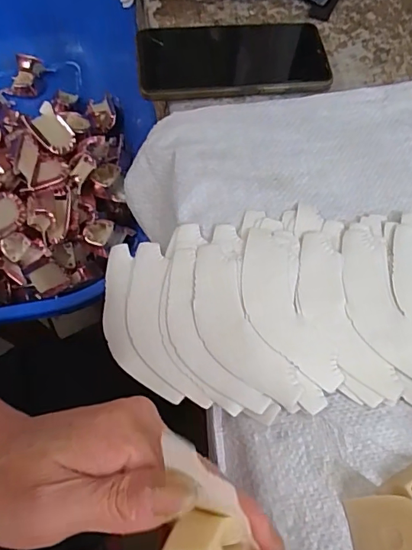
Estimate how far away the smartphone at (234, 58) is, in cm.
39.6
